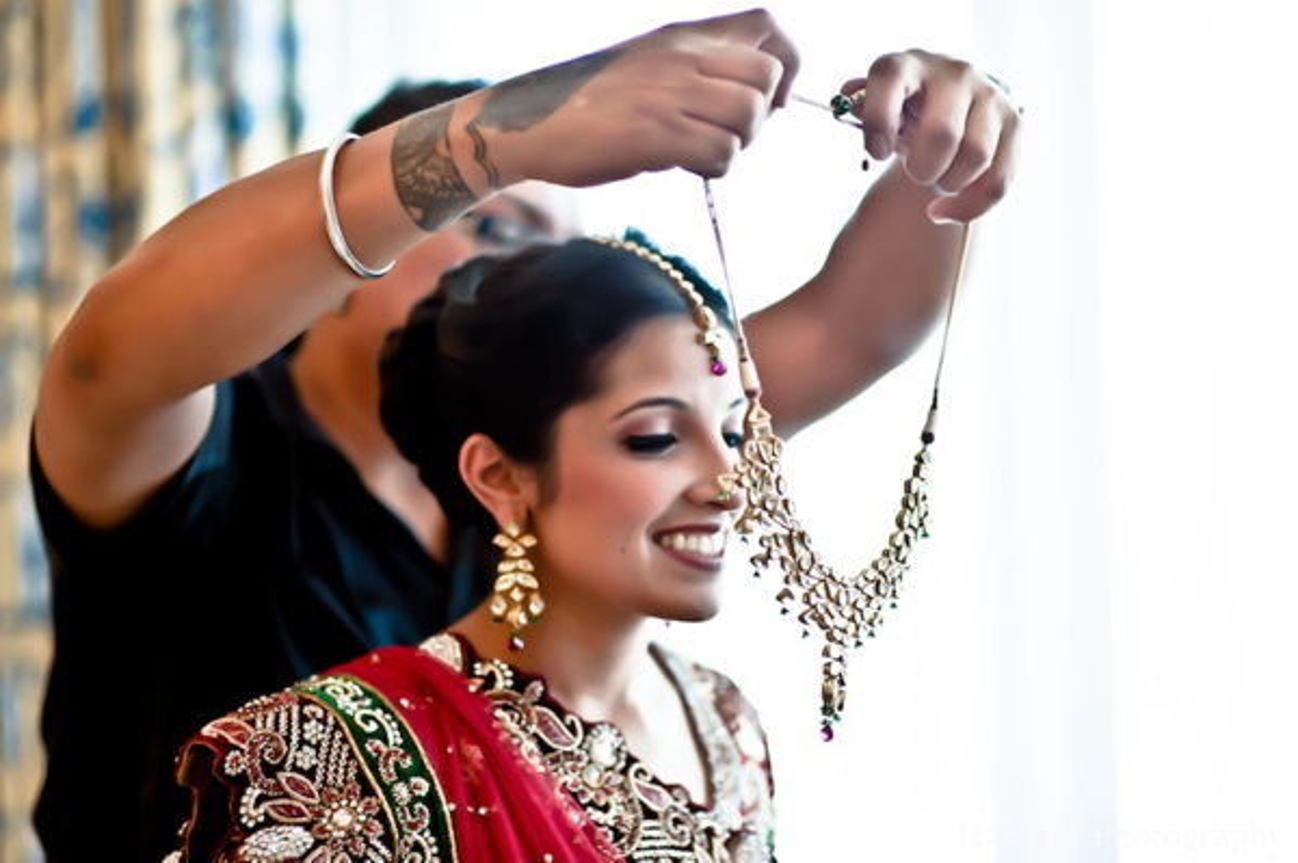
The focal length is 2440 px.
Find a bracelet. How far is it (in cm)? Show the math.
Location: (334, 213)
Opposite edges: (329, 145), (362, 277)
Span in pixels = √((362 - 329)² + (277 - 145)²) = 136 px
Real span ≈ 6.7 cm
Distance = focal length · real span / span in pixels = 2440 · 6.7 / 136 = 120.2 cm
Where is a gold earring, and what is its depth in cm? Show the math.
Location: (515, 585)
Opposite edges: (511, 520), (518, 649)
Span in pixels = √((518 - 511)² + (649 - 520)²) = 129 px
Real span ≈ 7.5 cm
Distance = focal length · real span / span in pixels = 2440 · 7.5 / 129 = 141.9 cm
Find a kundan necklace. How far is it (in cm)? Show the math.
Location: (790, 539)
Opposite edges: (799, 98), (829, 738)
Span in pixels = √((829 - 799)² + (738 - 98)²) = 641 px
Real span ≈ 34.8 cm
Distance = focal length · real span / span in pixels = 2440 · 34.8 / 641 = 132.5 cm
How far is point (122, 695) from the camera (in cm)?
165.0
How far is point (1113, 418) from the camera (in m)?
1.80
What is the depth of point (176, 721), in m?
1.63
